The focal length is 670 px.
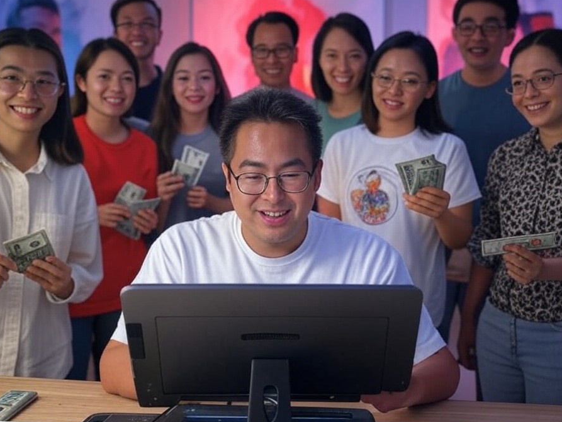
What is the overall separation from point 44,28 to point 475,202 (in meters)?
3.94

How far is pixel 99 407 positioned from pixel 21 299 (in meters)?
0.76

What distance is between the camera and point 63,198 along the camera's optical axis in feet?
7.64

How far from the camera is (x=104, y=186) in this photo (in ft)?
9.53

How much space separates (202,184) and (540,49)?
1574 mm

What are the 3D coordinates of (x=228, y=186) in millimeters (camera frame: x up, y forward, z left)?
(64, 1732, 137)

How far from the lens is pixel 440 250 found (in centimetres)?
265

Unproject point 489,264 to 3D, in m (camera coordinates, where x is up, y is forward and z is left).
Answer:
(-0.20, 2.53, -0.80)

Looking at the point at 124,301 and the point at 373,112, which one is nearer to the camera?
the point at 124,301

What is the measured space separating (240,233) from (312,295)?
614 mm

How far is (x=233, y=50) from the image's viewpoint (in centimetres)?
541

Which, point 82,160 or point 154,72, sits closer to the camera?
point 82,160

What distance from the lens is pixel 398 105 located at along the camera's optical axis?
103 inches

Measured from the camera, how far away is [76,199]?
93.4 inches

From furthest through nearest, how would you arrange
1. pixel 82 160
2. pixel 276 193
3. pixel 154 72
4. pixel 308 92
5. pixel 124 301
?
pixel 308 92, pixel 154 72, pixel 82 160, pixel 276 193, pixel 124 301

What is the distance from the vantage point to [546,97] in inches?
89.8

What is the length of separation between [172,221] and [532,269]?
1707mm

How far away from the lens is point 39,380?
182 centimetres

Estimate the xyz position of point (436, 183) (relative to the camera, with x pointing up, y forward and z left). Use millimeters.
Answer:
(99, 2401, -560)

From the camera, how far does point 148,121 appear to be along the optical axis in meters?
3.59

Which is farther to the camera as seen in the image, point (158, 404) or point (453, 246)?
point (453, 246)

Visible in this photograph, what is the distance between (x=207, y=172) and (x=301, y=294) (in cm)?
198

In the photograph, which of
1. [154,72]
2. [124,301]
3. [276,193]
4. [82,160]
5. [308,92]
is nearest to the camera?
[124,301]
